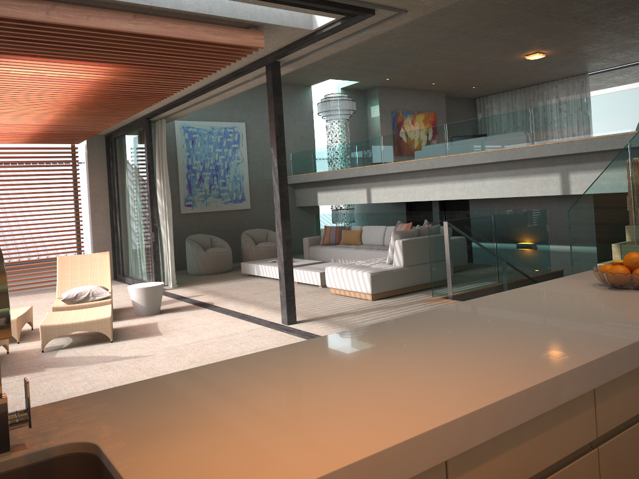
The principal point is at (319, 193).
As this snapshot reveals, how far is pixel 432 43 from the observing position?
11.0m

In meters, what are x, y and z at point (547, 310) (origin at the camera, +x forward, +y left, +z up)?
(2.14, -0.89, -0.46)

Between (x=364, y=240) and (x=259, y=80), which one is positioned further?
(x=364, y=240)

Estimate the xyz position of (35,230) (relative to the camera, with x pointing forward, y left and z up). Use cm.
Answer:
(1424, 733, -96)

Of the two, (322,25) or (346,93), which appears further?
(346,93)

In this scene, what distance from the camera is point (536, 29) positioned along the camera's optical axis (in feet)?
34.2

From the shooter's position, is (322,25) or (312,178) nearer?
(322,25)

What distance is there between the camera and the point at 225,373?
1.61 meters

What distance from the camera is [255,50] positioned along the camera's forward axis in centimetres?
499

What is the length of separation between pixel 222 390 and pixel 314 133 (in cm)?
1301

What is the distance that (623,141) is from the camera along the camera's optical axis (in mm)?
7036

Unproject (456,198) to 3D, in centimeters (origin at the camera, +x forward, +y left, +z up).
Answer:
(967, -240, -9)

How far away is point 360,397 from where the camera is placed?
1348mm

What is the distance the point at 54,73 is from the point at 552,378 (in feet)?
17.4

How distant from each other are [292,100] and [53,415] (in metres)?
12.9

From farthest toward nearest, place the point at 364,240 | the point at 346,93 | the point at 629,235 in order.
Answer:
1. the point at 346,93
2. the point at 364,240
3. the point at 629,235

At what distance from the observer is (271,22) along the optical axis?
191 inches

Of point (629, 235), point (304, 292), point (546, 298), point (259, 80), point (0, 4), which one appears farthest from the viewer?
point (304, 292)

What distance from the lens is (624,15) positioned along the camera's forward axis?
9.91 metres

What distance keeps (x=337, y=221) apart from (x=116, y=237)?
5.05 meters

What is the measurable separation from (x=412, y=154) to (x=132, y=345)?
637 cm

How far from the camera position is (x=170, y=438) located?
46.4 inches

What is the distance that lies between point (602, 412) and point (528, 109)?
24.4 feet
